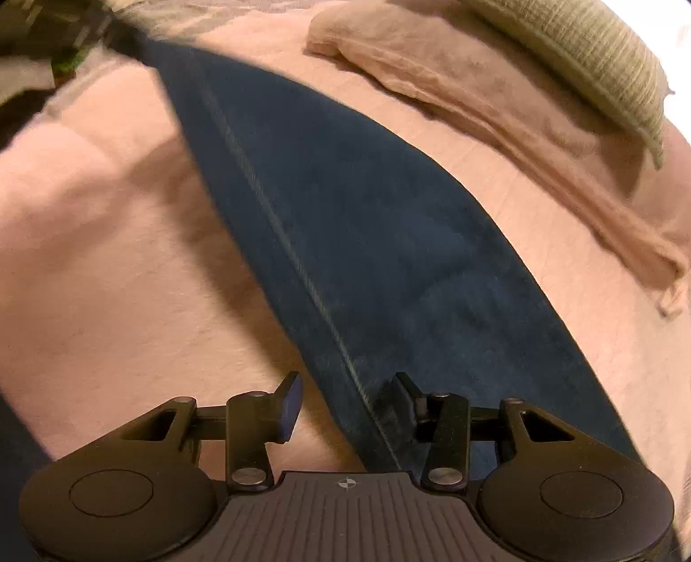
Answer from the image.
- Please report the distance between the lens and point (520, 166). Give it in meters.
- Around 0.350 meters.
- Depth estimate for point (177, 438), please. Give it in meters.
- Around 0.064 meters.
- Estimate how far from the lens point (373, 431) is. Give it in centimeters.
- Around 13.1 centimeters.
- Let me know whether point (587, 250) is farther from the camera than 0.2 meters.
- Yes.
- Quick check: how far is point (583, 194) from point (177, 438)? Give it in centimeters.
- Around 46.4 centimeters.
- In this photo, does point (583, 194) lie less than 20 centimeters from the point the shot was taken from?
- No.
